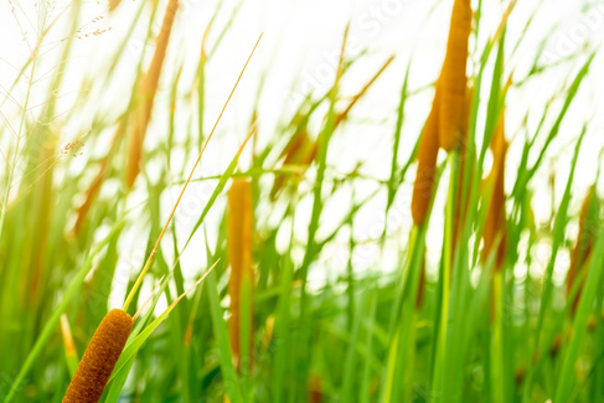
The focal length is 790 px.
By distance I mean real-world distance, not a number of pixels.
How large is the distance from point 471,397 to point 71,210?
0.92 metres

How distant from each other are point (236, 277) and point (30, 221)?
56 cm

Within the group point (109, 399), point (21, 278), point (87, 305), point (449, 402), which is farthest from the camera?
point (87, 305)

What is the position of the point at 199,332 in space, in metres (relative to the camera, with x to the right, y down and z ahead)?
(-0.17, 0.21, 1.26)

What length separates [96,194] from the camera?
1.39 meters

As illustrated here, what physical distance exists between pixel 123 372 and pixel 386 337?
921mm

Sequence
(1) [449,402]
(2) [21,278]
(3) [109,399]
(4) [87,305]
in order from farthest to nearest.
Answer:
(4) [87,305]
(2) [21,278]
(1) [449,402]
(3) [109,399]

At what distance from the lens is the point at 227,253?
1.11 metres

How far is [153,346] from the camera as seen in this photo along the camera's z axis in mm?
1403

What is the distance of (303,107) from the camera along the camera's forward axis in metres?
1.36

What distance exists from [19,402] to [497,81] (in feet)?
2.82

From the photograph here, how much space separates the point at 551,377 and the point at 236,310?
2.47 ft

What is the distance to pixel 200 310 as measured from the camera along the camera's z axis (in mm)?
1297

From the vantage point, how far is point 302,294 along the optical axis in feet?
4.10

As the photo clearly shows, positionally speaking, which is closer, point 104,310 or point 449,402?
point 449,402

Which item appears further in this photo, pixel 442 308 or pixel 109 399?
pixel 442 308

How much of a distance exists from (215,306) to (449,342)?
0.28m

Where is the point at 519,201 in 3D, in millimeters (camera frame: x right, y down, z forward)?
(313, 1, 1150)

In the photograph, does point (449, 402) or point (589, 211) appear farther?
point (589, 211)

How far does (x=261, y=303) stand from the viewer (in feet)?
4.44

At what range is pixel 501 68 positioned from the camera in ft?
3.19

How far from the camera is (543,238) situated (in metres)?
2.13

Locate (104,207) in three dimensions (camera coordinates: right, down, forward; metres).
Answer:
(-0.40, 0.01, 1.60)
